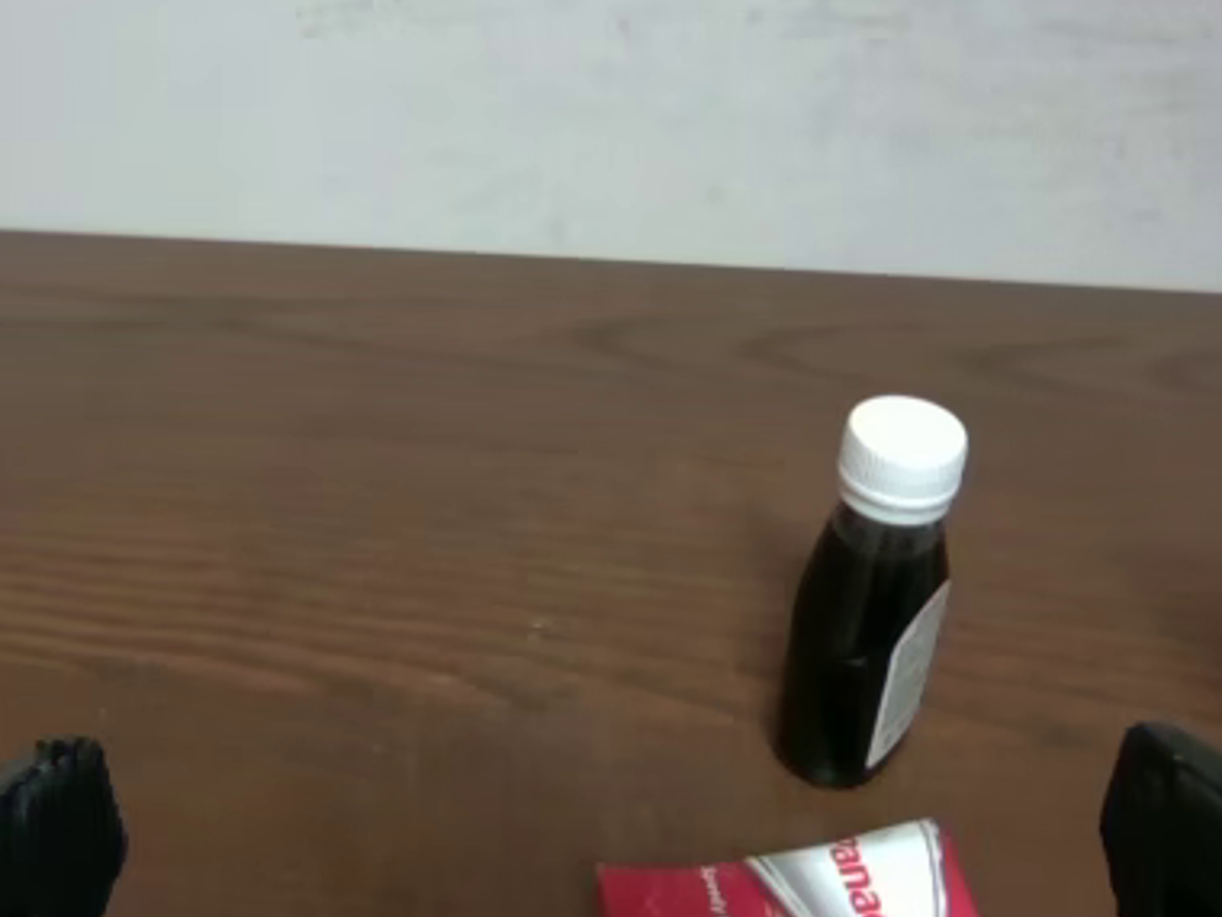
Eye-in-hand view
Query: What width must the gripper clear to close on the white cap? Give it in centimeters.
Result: 2.9 centimetres
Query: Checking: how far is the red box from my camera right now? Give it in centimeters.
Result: 22.9 centimetres
